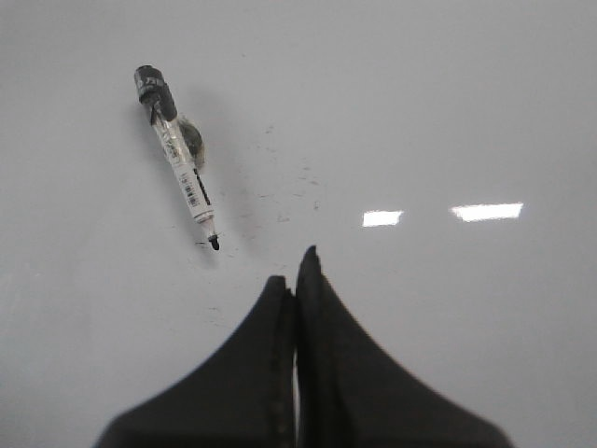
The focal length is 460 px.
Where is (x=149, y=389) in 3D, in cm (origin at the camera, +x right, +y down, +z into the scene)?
(-10.6, 13.2, 32.7)

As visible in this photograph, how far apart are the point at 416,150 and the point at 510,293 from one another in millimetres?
117

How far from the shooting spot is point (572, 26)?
0.330m

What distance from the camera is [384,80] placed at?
1.105 feet

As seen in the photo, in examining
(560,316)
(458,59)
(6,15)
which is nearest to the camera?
(560,316)

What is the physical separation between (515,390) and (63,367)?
0.315m

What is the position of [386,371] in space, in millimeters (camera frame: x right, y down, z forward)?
(14, 27, 74)

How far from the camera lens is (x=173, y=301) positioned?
1.089 ft

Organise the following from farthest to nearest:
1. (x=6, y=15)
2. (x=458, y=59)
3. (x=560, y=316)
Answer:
(x=6, y=15)
(x=458, y=59)
(x=560, y=316)

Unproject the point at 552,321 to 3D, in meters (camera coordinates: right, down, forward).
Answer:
(0.171, 0.080, 0.311)

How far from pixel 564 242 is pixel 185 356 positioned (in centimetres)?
27.5

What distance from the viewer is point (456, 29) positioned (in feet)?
1.103

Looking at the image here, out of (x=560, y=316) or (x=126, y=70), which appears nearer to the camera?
(x=560, y=316)

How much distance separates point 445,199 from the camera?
0.325 metres

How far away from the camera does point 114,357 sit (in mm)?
331

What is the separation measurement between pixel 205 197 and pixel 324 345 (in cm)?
24.7

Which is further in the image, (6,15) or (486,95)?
(6,15)

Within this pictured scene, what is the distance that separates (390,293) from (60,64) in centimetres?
30.4

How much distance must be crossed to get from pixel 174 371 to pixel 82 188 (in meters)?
0.152

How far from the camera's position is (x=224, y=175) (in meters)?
0.340

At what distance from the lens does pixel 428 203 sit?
1.068 ft

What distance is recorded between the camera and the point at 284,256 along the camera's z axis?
0.329m

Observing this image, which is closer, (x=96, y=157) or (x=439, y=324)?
(x=439, y=324)
